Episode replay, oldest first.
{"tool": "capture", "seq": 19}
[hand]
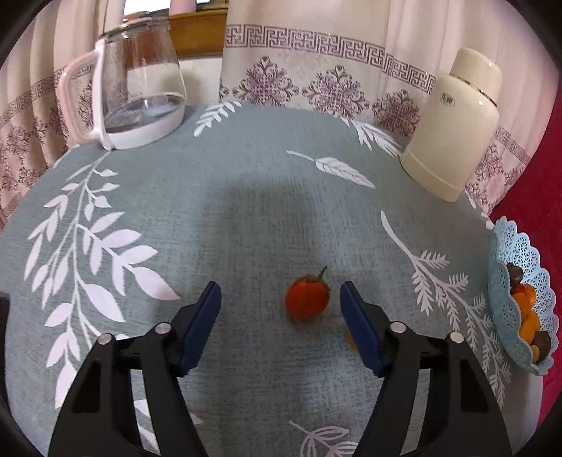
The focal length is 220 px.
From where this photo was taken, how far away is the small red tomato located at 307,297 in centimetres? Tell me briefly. The camera is 11.8 centimeters from the small red tomato located at 307,297.
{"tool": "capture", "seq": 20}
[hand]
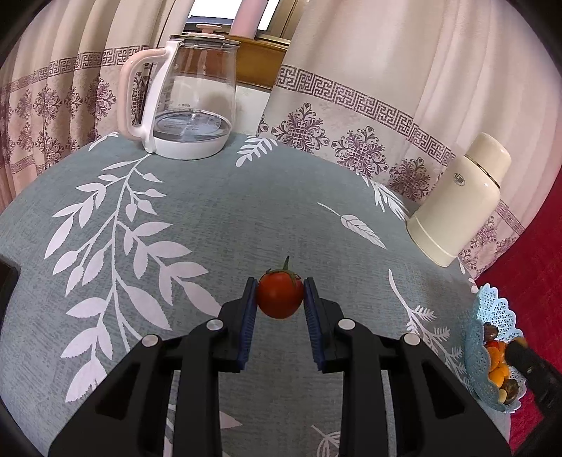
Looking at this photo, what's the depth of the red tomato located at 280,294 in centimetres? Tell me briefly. The depth is 11.0 centimeters.
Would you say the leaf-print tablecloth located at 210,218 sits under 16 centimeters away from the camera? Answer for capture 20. no
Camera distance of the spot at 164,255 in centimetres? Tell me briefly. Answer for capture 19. Somewhere near 14.2 centimeters.
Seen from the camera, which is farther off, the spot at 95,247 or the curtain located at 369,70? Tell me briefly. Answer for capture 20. The curtain located at 369,70, it's more distant.
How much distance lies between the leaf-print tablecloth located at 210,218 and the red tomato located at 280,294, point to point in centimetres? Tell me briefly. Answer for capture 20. I'd say 13.3 centimeters.
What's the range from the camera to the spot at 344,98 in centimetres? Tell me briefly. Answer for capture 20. About 40.4 centimeters from the camera.
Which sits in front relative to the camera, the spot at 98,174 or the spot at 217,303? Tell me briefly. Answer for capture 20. the spot at 217,303
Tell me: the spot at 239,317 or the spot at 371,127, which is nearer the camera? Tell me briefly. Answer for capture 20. Should be the spot at 239,317.
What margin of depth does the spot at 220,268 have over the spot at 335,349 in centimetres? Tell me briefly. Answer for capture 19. Around 2.6 centimeters deeper.
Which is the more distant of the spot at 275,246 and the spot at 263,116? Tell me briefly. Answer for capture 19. The spot at 263,116, by depth.
